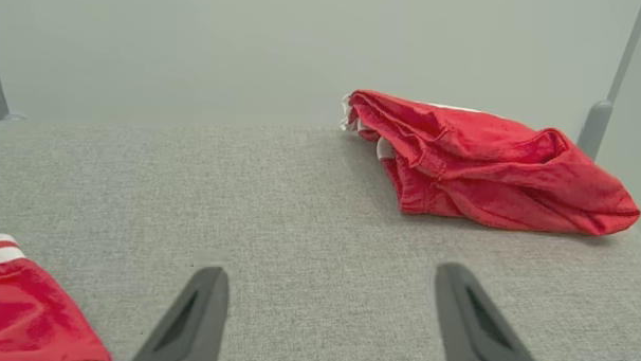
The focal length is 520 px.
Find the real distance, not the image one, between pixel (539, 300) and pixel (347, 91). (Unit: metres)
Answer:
Around 0.594 metres.
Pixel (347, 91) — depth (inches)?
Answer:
It's about 32.5 inches away.
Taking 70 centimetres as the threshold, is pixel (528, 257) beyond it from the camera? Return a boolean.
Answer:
false
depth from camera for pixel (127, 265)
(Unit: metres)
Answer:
It's about 0.258 metres away.
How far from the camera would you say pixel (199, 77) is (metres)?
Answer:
Its depth is about 0.766 metres.
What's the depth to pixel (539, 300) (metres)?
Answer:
Pixel (539, 300) sits about 0.270 metres away.
